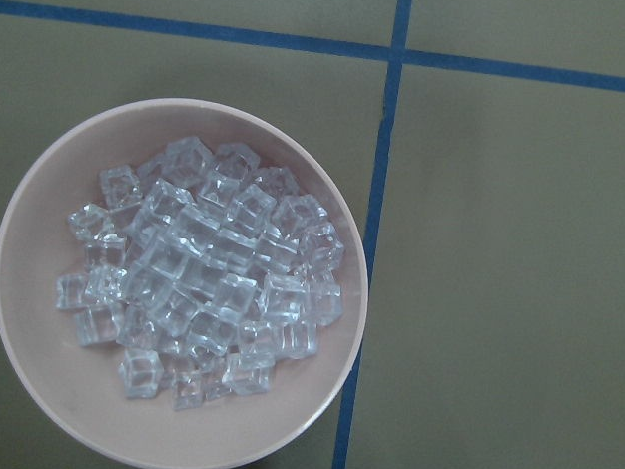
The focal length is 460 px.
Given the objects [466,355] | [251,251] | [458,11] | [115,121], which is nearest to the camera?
[115,121]

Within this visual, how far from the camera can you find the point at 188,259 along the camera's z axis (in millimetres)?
284

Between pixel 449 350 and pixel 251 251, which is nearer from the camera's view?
pixel 251 251

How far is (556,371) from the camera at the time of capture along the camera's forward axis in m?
0.342

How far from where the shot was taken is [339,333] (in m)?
0.277

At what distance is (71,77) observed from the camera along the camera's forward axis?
0.334 metres

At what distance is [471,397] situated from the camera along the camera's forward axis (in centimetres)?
34.6

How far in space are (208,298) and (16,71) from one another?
0.223 meters

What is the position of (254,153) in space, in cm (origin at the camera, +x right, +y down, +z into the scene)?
(-3.6, -5.0, 28.6)

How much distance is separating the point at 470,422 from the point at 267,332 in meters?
0.177

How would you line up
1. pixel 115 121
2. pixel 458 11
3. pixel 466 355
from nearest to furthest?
pixel 115 121 → pixel 458 11 → pixel 466 355

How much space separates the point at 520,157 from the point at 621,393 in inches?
7.61

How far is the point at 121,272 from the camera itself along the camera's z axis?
0.292m

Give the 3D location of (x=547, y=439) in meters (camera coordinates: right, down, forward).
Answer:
(0.177, 0.155, 0.347)

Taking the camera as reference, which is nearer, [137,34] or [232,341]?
[232,341]

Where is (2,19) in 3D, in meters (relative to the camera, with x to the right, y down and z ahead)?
(-0.224, -0.155, 0.331)

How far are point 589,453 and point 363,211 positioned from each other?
0.826 feet

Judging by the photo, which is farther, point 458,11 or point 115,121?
point 458,11

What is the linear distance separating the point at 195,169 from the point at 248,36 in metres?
0.111

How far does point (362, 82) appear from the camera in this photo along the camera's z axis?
0.327 meters

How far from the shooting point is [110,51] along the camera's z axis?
331mm

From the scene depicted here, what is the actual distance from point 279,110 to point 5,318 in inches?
8.35

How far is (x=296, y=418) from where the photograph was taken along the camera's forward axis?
0.262 m
